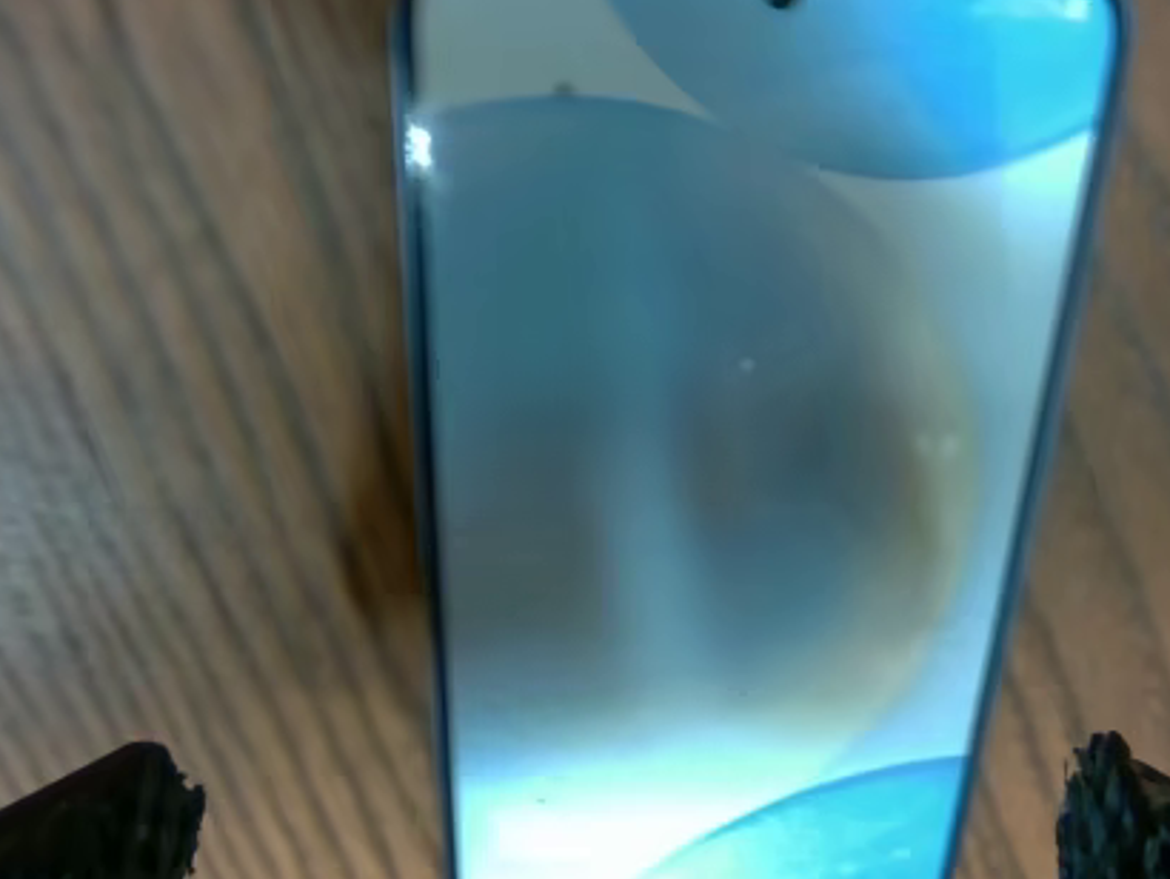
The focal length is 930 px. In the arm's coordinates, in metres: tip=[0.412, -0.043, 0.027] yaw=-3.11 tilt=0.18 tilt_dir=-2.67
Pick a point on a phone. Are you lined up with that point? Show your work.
Phone: pixel (754, 152)
Where the gripper would land: (603, 673)
Offset right in the picture ≈ 0.016 m
Offset up in the picture ≈ 0.062 m
Picture right, in the arm's axes = (cos(yaw), sin(yaw)) = (cos(-3.11), sin(-3.11)) = (-1.000, -0.032)
Picture up, in the arm's axes = (-sin(yaw), cos(yaw)) = (0.032, -1.000)
Move = offset right × picture right + offset up × picture up = 0.016 × (-1.000, -0.032) + 0.062 × (0.032, -1.000) = (-0.014, -0.063) m
New position = tip + move = (0.412, -0.043) + (-0.014, -0.063) = (0.398, -0.106) m
Length of the move = √((-0.014)² + (-0.063)²) = 0.065 m
Lined up (within 0.02 m)? 0.065 ≥ 0.02, so no
